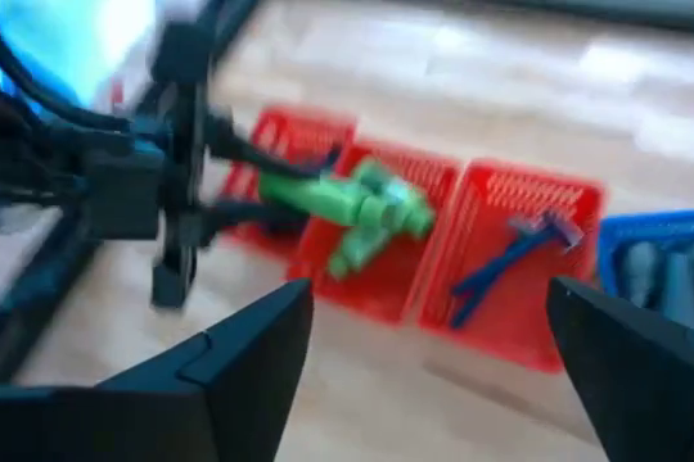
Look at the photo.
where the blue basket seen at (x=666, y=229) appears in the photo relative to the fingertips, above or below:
above
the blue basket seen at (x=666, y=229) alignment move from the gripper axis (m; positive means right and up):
(0.193, -0.054)
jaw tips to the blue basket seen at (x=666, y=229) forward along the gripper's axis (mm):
202
